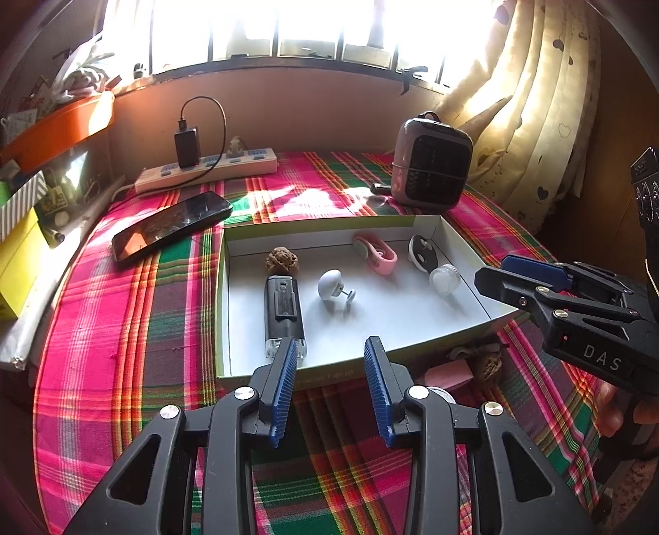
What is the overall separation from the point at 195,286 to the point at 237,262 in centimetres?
4.8

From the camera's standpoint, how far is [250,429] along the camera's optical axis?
0.07 m

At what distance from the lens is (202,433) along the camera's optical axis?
0.204 ft

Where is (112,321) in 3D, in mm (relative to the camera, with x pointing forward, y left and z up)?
(167, 199, -38)

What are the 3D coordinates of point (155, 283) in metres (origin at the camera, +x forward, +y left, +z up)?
(0.205, 0.168, -0.004)

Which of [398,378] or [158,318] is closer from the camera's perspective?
[398,378]

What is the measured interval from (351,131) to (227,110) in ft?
0.94

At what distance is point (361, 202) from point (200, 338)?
10.73 inches

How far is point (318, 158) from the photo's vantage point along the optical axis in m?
0.48

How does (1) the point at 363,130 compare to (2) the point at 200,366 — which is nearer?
(2) the point at 200,366

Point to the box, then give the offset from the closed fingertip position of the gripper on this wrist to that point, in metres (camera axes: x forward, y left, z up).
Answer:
[465,251], offset (0.111, -0.145, 0.065)

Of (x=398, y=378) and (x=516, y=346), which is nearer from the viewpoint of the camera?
(x=398, y=378)

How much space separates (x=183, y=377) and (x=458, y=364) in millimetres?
197

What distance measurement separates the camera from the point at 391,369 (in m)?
0.09

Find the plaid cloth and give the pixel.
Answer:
(123,329)

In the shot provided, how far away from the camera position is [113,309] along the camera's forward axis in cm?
17.6

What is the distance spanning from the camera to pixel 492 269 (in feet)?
0.42

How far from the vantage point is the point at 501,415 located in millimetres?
58

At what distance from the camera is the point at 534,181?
617mm
